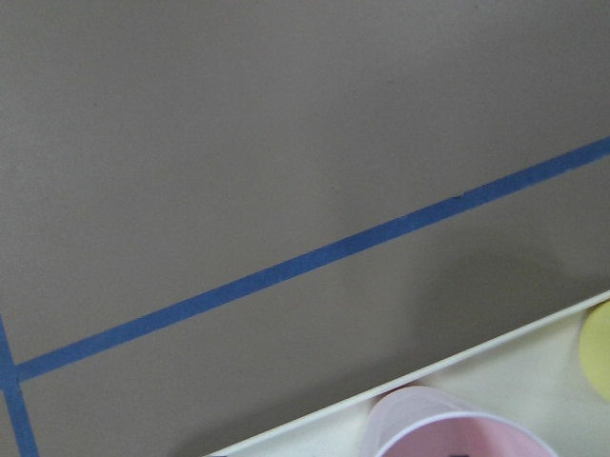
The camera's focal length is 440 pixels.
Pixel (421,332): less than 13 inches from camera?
yes

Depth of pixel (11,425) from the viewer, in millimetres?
about 241 millimetres

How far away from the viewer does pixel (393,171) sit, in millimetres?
about 248 millimetres

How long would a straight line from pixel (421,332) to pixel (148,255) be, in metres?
about 0.16 metres

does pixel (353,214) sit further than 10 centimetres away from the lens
yes

